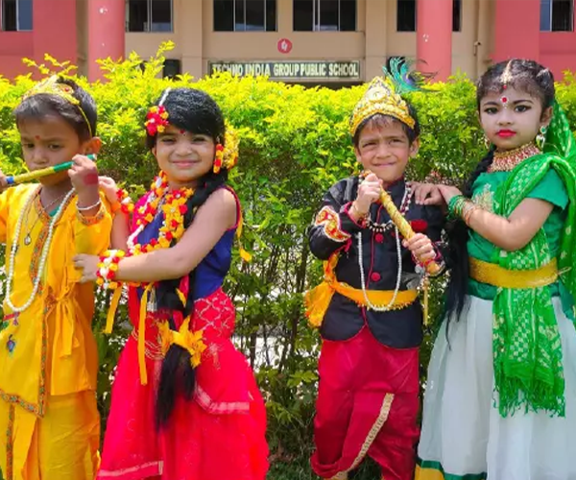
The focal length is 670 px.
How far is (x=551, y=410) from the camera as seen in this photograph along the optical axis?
2.38 m

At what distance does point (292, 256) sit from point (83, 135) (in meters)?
1.23

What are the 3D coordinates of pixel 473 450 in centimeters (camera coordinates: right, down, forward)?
(70, 79, 251)

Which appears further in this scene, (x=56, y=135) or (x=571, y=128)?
(x=571, y=128)

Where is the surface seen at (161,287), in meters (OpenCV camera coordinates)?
(-0.42, 0.16, 2.25)

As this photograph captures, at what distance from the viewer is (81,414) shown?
7.84 feet

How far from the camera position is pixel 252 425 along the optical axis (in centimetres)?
238

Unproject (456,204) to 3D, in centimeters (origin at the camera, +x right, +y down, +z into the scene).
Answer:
(62, -13, 245)

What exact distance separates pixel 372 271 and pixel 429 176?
815mm

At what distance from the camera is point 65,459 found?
7.65 feet

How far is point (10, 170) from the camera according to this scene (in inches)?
115

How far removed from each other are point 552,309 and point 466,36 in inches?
667

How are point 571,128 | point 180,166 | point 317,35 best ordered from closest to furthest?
point 180,166
point 571,128
point 317,35

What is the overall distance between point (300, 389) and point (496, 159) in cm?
150

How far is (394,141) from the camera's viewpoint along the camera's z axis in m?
2.51

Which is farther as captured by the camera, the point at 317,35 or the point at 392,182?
the point at 317,35

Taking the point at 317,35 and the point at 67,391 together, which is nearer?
the point at 67,391

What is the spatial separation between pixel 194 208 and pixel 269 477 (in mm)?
1561

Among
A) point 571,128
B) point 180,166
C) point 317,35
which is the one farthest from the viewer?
point 317,35

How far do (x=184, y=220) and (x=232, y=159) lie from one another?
27cm

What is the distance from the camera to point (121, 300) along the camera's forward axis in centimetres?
318

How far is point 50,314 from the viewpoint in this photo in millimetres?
2352

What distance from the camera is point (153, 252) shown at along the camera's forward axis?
85.0 inches
